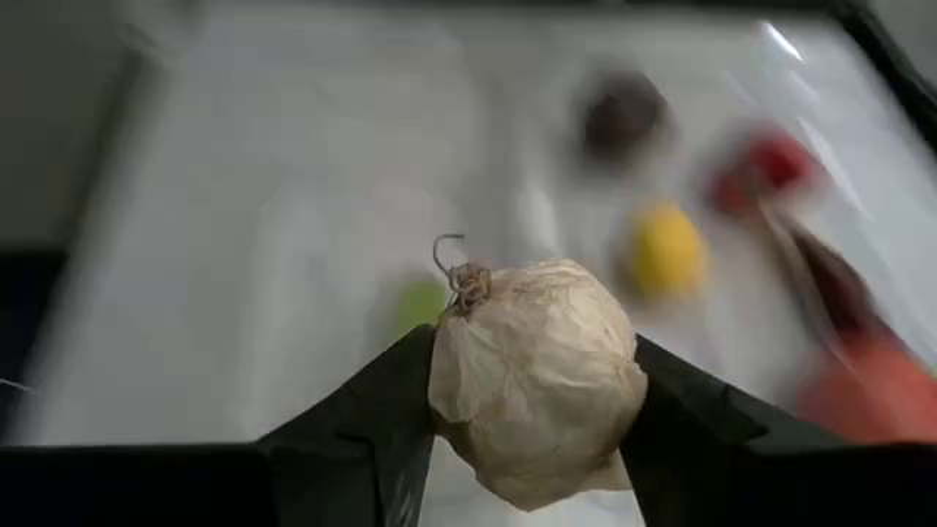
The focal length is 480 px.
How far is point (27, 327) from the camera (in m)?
0.30
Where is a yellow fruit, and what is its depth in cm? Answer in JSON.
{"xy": [668, 256], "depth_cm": 32.8}
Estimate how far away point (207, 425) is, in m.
0.28
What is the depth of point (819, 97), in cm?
49.1
